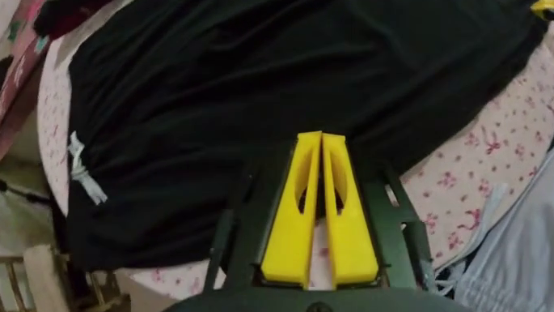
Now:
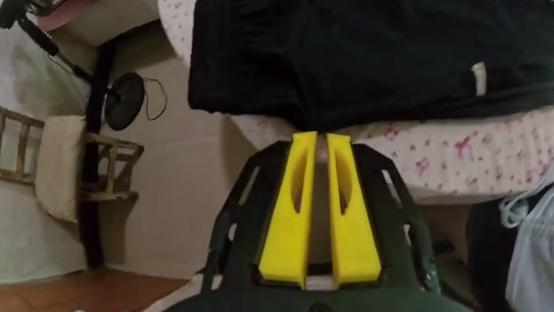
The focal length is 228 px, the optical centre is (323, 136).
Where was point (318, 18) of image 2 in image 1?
[130, 148]
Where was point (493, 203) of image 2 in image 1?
hidden
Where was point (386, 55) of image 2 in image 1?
[201, 170]
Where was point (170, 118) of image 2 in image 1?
hidden
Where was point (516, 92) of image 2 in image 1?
[403, 136]
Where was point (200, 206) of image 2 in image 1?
hidden
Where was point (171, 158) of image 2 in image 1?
hidden
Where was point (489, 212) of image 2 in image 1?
hidden
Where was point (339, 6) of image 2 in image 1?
[148, 122]
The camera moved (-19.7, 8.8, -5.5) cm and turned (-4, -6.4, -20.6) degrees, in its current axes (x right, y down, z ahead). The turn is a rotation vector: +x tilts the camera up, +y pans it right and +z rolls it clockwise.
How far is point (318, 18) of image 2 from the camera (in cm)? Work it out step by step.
Same point in image 1: (130, 148)
Lens distortion: too large to triangulate
Depth by eye ~ 30.5 cm
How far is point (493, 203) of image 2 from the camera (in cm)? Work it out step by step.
Same point in image 1: hidden, so can't triangulate
Depth by eye ~ 31.8 cm
